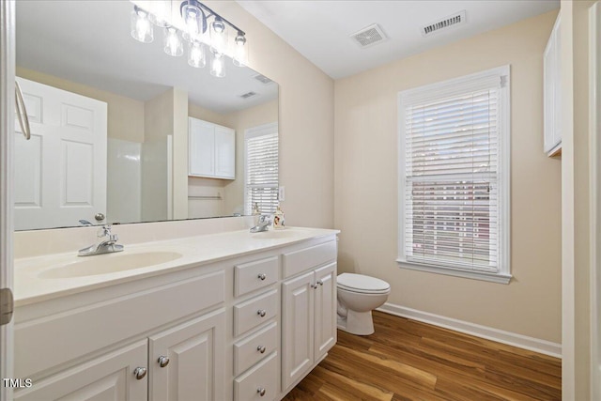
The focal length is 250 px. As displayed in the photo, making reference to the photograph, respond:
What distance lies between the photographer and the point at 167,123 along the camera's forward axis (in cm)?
145

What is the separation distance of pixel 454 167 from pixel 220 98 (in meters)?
1.99

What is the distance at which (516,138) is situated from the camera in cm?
197

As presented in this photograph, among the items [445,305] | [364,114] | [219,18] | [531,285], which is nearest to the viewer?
[219,18]

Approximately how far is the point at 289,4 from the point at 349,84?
1188 mm

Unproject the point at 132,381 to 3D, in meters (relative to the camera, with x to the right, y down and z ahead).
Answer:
(-0.51, 0.55, 0.77)

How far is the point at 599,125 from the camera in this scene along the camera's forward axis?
3.61ft

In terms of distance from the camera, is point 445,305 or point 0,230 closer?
point 0,230

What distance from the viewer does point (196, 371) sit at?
3.07 feet

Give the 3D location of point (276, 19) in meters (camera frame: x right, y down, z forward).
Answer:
(-0.18, -1.39, 1.96)

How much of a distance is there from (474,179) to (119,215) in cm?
251

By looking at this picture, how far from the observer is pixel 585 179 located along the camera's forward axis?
1.14 meters

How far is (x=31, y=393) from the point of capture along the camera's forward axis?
0.60m

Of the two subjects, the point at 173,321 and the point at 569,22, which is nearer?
the point at 173,321

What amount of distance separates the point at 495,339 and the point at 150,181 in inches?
108

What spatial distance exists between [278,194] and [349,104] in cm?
142

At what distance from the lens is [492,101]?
2.06m

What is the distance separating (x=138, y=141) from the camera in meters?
1.32

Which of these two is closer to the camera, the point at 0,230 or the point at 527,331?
the point at 0,230

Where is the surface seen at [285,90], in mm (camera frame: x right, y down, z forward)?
(-127, -961, 2227)

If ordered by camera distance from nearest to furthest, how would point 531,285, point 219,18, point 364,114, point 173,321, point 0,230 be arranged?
point 0,230 < point 173,321 < point 219,18 < point 531,285 < point 364,114

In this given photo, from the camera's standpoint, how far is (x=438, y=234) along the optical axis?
7.53 ft

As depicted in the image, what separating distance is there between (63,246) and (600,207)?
2.31m
